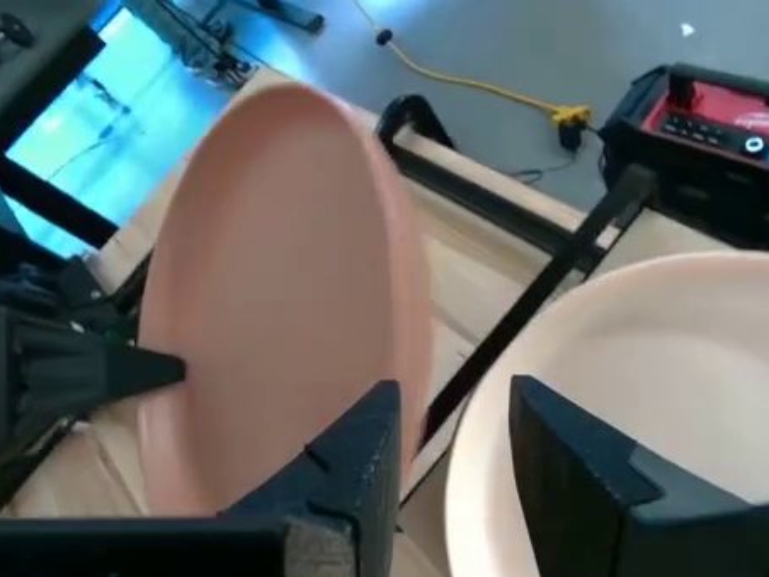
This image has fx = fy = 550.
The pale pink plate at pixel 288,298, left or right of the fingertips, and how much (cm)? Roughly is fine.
6 cm left

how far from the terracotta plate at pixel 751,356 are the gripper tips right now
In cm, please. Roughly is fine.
18 cm

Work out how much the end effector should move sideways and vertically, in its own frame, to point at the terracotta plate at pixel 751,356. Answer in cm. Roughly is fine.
13 cm right, 4 cm down

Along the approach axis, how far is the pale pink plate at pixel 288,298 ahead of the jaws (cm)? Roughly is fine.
11 cm

